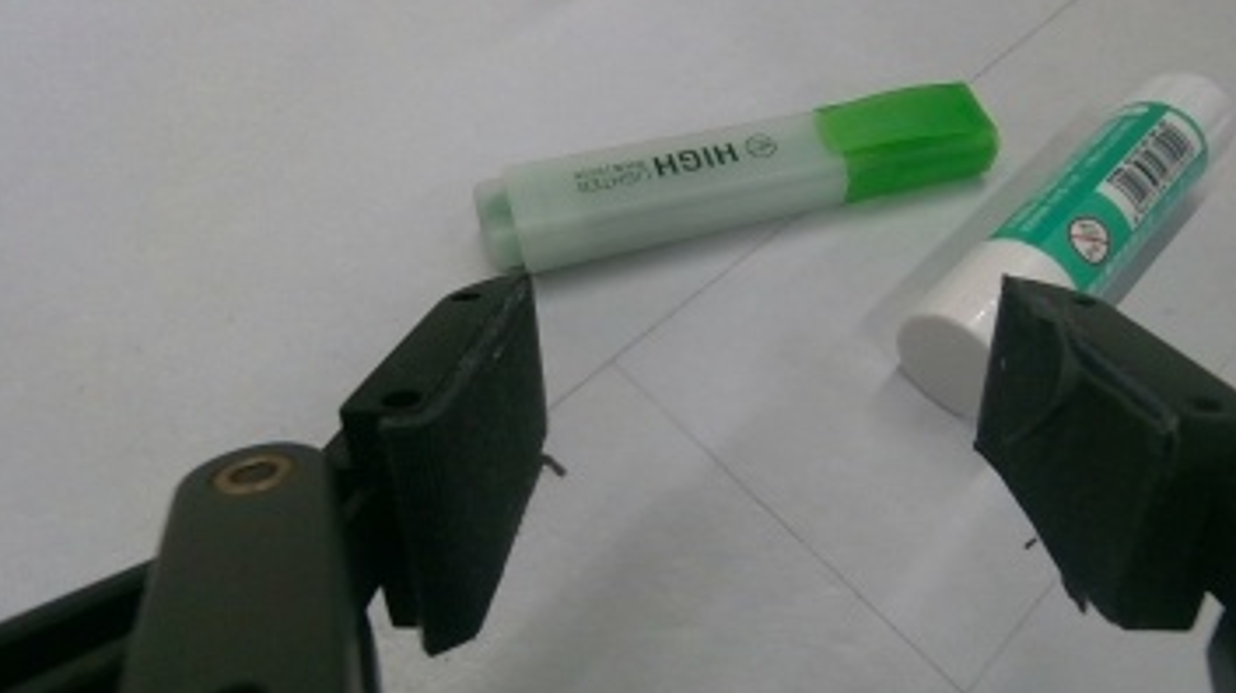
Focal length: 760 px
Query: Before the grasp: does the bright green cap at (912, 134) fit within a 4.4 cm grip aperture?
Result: Yes
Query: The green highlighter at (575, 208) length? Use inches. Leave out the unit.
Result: 4.6
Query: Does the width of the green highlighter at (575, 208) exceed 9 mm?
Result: Yes
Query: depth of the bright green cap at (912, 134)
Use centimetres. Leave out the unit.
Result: 17.4
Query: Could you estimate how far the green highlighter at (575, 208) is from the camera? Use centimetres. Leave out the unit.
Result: 16.1
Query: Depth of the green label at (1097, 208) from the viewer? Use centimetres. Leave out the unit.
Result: 15.0
